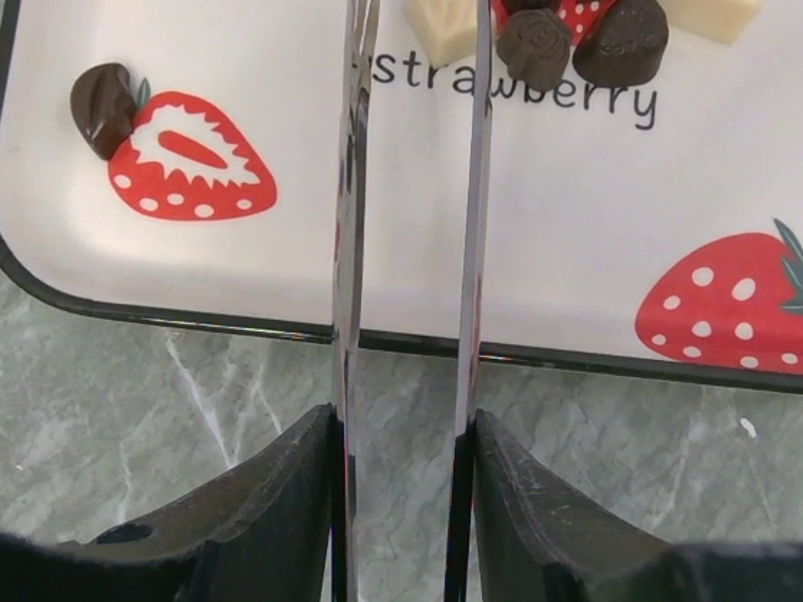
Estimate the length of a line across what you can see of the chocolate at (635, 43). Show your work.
Physical size ≈ 3.1 cm
Opposite edges: (579, 43), (667, 43)
Size in pixels = 667 - 579 = 88 px
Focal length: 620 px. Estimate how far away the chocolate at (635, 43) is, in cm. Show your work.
Distance from the camera = focal length × physical size / size in pixels = 620 × 3.1 / 88 = 21.8 cm
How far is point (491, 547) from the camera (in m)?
0.100
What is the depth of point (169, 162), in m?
0.218
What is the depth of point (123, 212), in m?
0.215
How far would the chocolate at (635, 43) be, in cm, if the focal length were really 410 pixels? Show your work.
Distance from the camera = focal length × physical size / size in pixels = 410 × 3.1 / 88 = 14.4 cm
